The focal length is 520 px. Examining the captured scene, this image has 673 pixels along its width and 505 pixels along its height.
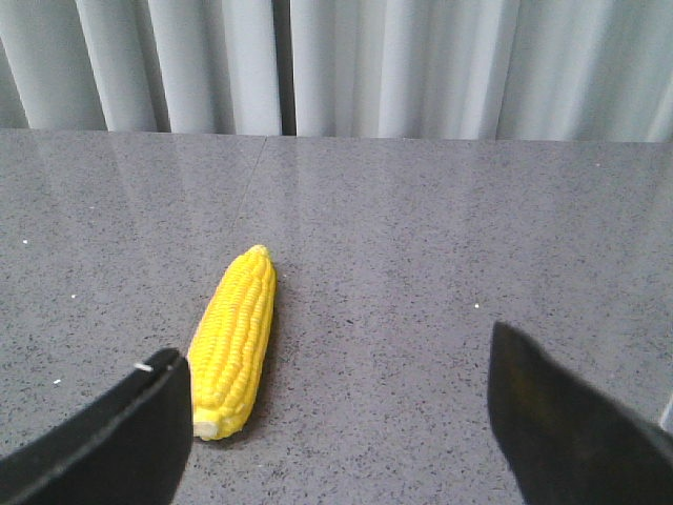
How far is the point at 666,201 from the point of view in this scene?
565 millimetres

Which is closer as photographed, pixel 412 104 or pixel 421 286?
pixel 421 286

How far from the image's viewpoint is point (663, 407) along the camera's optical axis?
1.135ft

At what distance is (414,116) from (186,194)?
32.3 cm

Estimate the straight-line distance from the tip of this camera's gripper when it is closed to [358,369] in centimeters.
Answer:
26.3

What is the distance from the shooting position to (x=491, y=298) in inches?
17.11

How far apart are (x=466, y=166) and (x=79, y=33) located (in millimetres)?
524

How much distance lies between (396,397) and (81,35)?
0.616 m

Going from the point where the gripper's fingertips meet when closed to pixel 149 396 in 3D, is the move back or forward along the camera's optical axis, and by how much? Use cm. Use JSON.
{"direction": "back", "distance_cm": 2.4}

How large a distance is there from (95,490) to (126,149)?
0.657m

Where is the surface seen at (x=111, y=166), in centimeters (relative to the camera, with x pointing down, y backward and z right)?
(-8.9, -63.1, -26.8)

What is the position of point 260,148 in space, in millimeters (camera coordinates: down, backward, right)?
(-119, -677, -95)

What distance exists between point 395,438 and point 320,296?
0.144 m

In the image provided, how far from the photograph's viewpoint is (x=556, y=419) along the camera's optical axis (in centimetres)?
8.6

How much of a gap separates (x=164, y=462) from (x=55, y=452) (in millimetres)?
28

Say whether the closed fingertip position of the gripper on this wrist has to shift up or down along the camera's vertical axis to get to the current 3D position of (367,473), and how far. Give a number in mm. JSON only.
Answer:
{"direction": "down", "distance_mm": 106}

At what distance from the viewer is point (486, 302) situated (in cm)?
43.1

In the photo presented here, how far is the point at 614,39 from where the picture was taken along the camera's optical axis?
24.94 inches

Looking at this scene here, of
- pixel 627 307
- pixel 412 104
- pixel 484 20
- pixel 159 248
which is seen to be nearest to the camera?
pixel 627 307

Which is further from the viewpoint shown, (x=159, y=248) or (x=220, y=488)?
(x=159, y=248)

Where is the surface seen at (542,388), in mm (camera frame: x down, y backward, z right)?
(26, -91, 36)

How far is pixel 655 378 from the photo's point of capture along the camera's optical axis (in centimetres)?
36.7

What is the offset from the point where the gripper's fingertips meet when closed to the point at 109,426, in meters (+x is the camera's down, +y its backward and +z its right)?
(-0.003, 0.035, -0.038)

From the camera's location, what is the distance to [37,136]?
703 mm

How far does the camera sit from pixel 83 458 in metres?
0.073

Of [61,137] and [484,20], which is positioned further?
[61,137]

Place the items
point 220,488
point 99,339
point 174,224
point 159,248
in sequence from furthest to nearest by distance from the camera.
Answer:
point 174,224 > point 159,248 > point 99,339 > point 220,488
